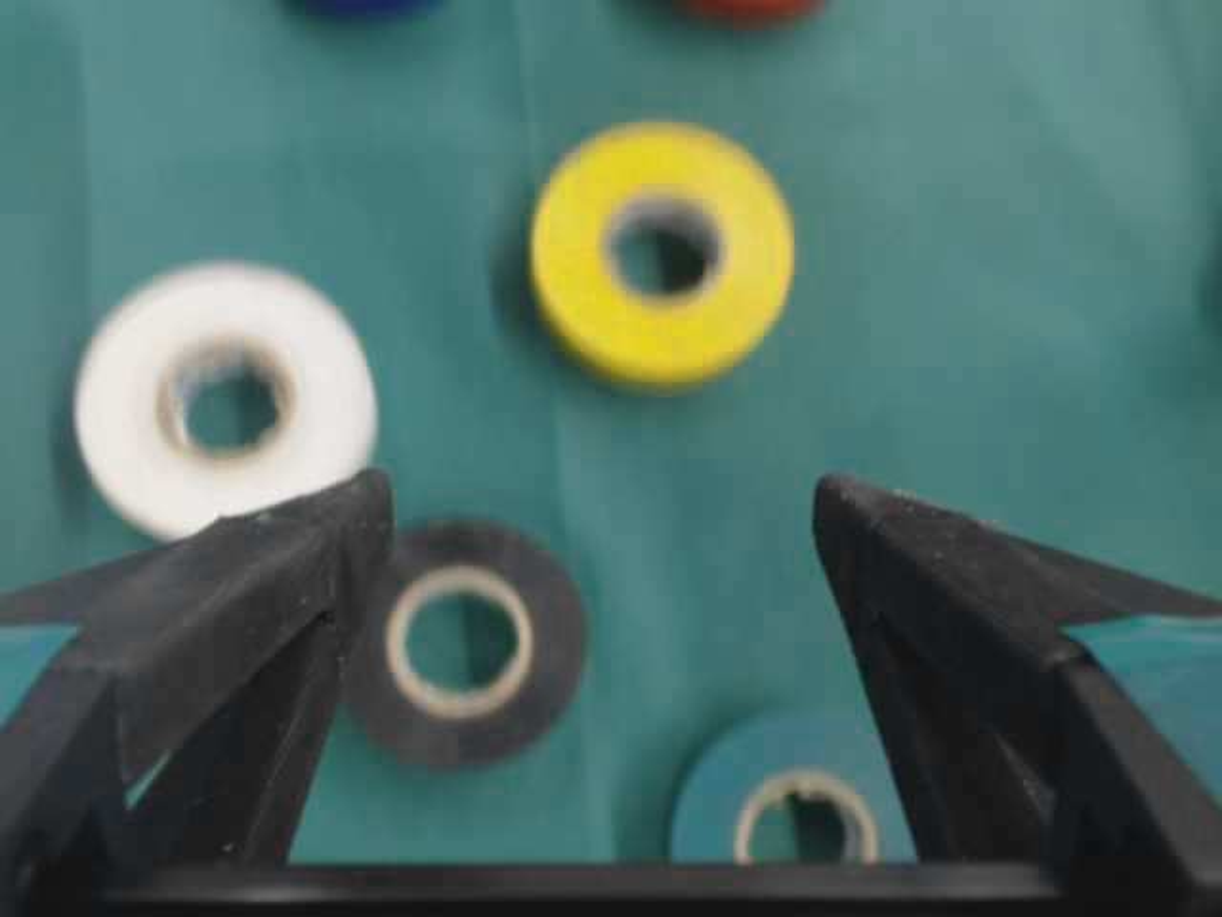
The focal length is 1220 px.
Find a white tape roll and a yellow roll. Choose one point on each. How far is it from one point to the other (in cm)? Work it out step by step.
White tape roll: at (205, 319), depth ≈ 32.5 cm
Yellow roll: at (680, 176), depth ≈ 34.6 cm
Gap across the image ≈ 13.6 cm
Depth gap = 34.6 − 32.5 = 2.1 cm
Total distance = √(gap across the image² + depth gap²) = √(13.6² + 2.1²) = 13.8 cm
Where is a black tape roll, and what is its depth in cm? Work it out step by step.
Pixel: (434, 726)
Edge pixels: (433, 767), (511, 532)
Apparent span = √((511 − 433)² + (767 − 532)²) = 248 px
Actual span ≈ 6.3 cm
Depth = focal length × actual span ÷ apparent span = 1220 × 6.3 ÷ 248 = 31.0 cm
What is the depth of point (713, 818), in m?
0.31
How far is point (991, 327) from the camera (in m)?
0.37
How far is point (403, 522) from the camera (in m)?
0.34
